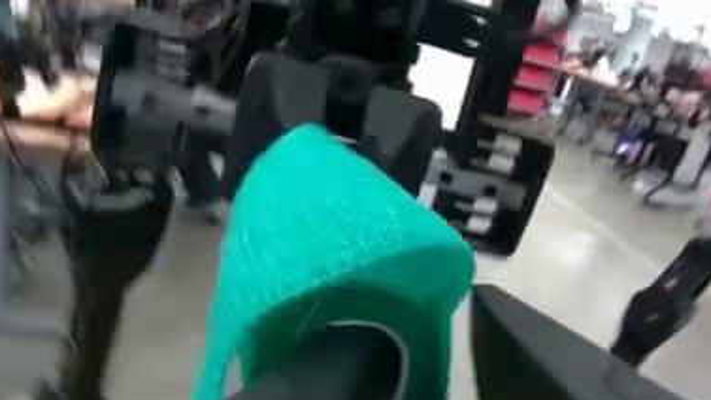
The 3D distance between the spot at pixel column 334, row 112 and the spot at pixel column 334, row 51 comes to 3.0 cm.
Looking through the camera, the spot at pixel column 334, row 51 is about 23.8 cm away.
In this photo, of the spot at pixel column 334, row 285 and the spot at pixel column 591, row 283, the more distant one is the spot at pixel column 591, row 283.
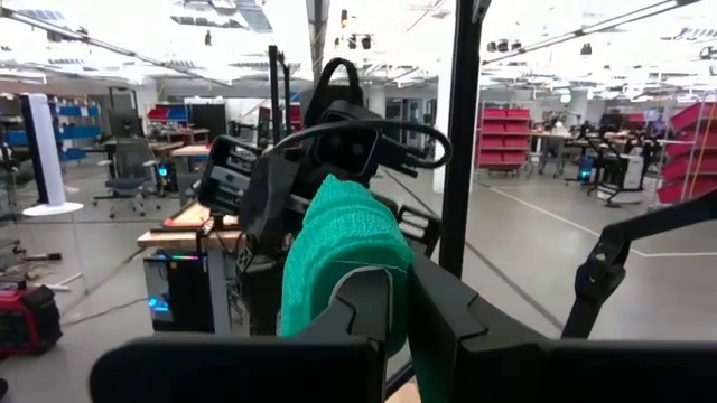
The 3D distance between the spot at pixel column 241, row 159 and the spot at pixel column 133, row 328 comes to 245.8 cm.
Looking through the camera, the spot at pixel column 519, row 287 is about 298.0 cm away.
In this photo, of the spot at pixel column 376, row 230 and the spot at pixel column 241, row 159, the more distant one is the spot at pixel column 241, row 159.
